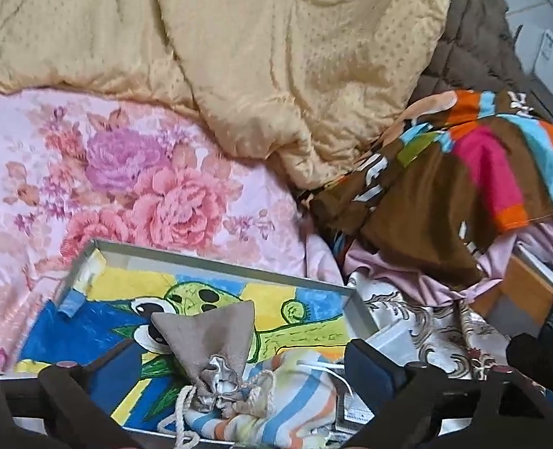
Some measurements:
Prompt: what is distance between the cartoon towel at 114,310 and the pink cloth at 551,237
Report lengths in inches. Answer in JSON.
Response: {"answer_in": 24.6}

Prompt: Does the pink cloth at 551,237 lie beyond 10 inches of the camera? Answer in JSON.
Response: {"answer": true}

Prompt: Ranking pixel 375,341 and the cartoon towel at 114,310 by distance from the camera, which comes out farther? Answer in JSON.
Response: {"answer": "cartoon towel at 114,310"}

